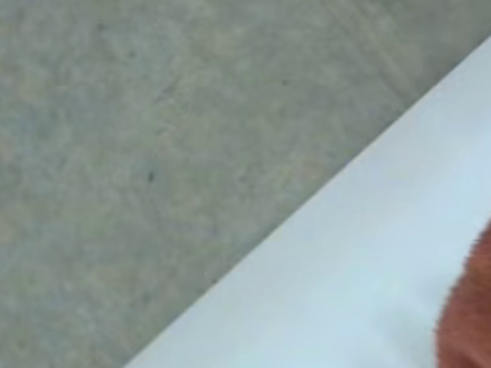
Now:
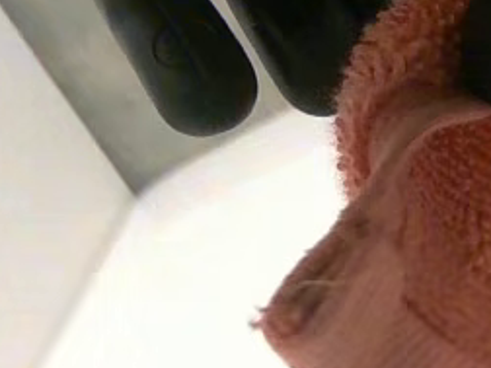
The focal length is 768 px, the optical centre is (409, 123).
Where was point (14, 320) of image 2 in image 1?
out of view
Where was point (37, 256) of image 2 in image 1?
out of view
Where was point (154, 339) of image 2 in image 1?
out of view
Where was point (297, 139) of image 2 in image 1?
out of view
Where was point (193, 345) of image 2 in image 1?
out of view
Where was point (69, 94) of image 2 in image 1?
out of view
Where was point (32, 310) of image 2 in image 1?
out of view
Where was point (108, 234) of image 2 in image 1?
out of view
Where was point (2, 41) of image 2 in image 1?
out of view
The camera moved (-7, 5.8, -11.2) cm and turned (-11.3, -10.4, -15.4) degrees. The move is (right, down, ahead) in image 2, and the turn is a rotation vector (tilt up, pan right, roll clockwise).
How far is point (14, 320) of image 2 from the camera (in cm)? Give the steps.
Same point in image 1: out of view, so can't triangulate
Estimated depth ≈ 52.6 cm
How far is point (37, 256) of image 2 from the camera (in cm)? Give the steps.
Same point in image 1: out of view, so can't triangulate
Estimated depth ≈ 58.5 cm
